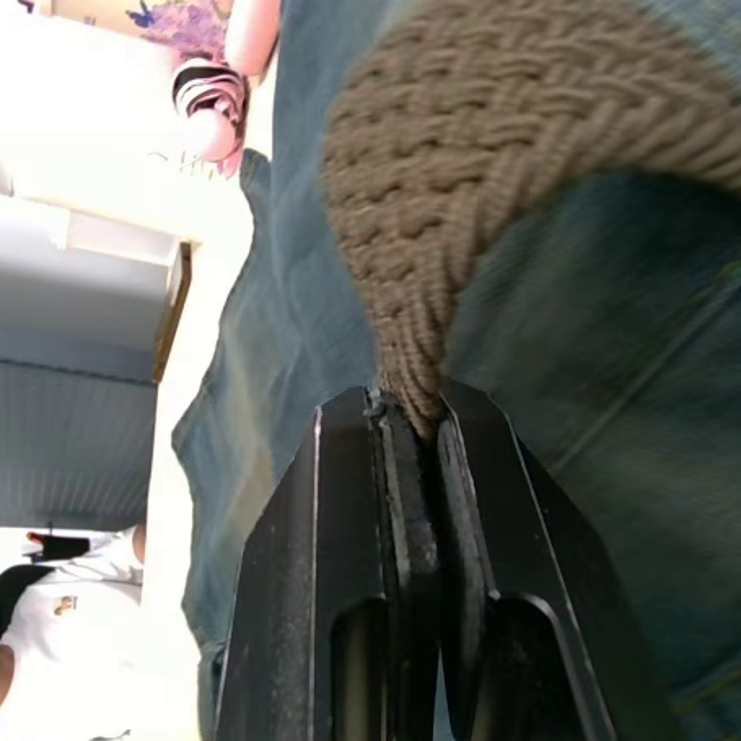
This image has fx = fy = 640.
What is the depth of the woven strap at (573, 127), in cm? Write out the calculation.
Actual size ≈ 4.6 cm
Edge pixels: (350, 268), (697, 50)
Size in the image = √((697 − 350)² + (268 − 50)²) = 410 px
Distance from the camera = focal length × actual size / size in the image = 640 × 4.6 / 410 = 7.2 cm
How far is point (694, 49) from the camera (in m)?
0.07
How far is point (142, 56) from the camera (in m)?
0.58
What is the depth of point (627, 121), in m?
0.07
